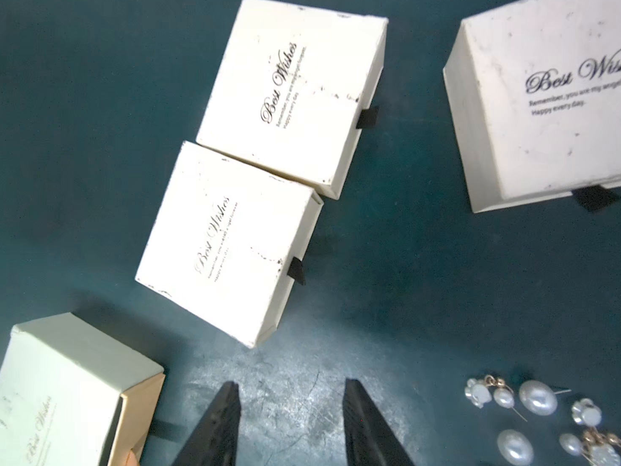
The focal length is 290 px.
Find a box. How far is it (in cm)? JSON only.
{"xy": [304, 57], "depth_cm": 14.3}
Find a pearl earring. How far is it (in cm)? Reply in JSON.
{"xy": [476, 391], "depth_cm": 14.4}
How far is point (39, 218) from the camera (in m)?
0.230
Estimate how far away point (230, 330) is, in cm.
14.4
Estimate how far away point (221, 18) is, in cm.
20.2
